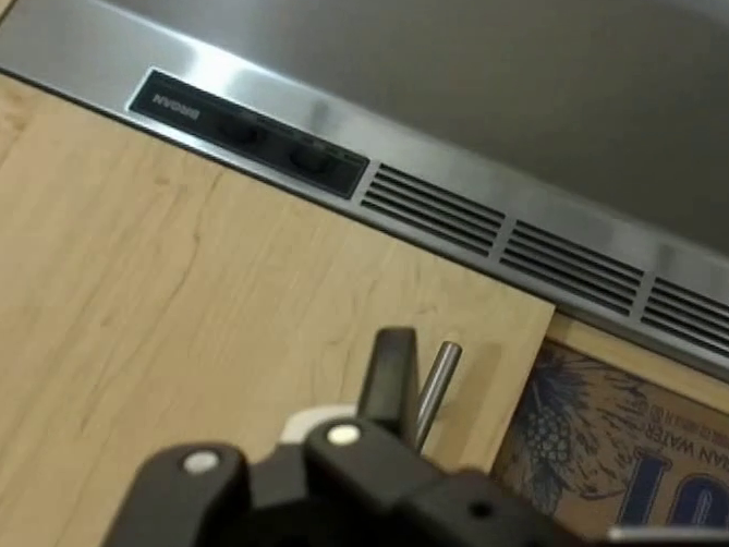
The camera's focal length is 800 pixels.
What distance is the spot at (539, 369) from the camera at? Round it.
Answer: ~46 cm
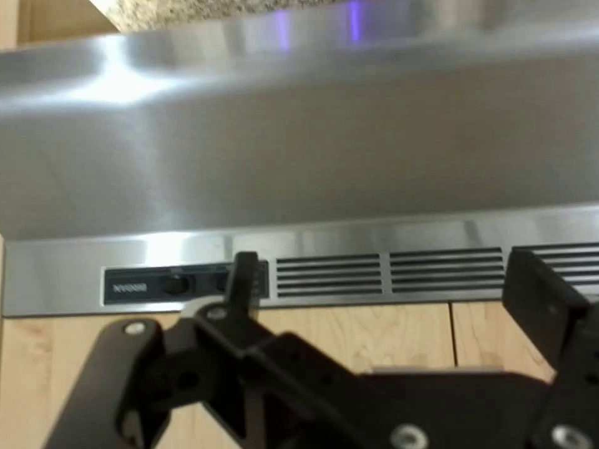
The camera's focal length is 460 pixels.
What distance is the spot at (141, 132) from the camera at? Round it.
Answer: ~28 cm
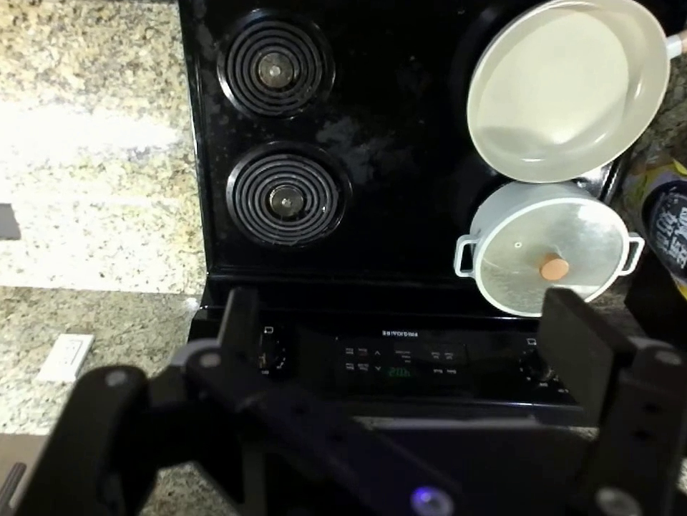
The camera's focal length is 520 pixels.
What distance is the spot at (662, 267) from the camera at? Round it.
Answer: ~104 cm
